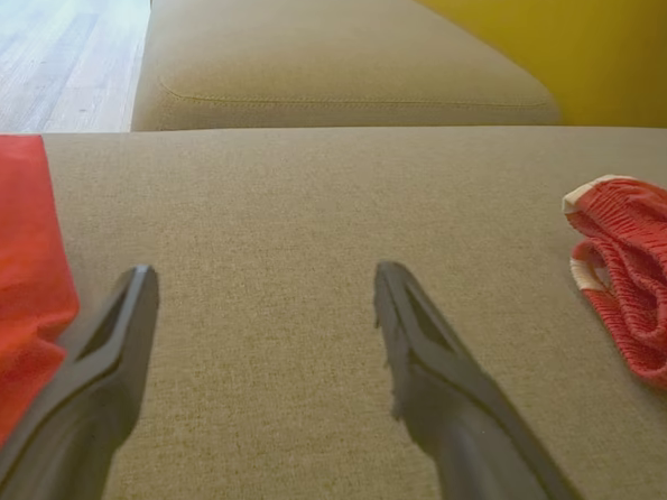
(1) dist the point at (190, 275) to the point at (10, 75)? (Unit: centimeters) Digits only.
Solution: 139.6
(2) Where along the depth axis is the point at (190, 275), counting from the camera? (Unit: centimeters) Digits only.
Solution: 28.5
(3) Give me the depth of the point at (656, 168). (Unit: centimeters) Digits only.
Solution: 46.6
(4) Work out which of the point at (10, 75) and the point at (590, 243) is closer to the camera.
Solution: point at (590, 243)
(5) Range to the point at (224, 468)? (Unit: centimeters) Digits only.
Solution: 20.8
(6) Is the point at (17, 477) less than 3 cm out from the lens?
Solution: No
